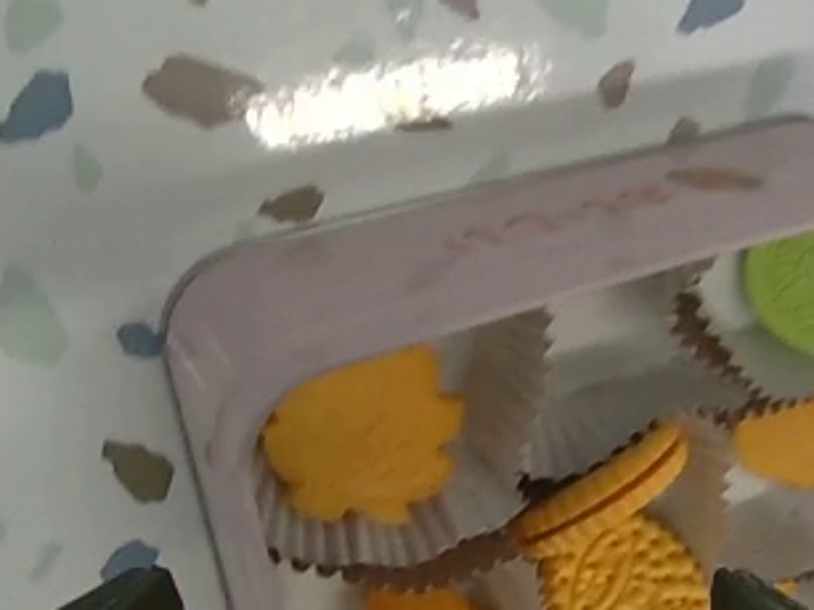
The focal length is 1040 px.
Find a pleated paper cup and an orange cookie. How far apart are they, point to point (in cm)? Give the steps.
Pleated paper cup: at (489, 367), depth ≈ 22.7 cm
Orange cookie: at (353, 446), depth ≈ 21.8 cm
Difference in the image plane ≈ 3.3 cm
Depth difference = 22.7 - 21.8 = 0.9 cm
Total distance = sqrt(difference in the image plane^2 + depth difference^2) = sqrt(3.3^2 + 0.9^2) = 3.4 cm
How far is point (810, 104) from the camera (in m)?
0.264
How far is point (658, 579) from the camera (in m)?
0.274
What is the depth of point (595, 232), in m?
0.203
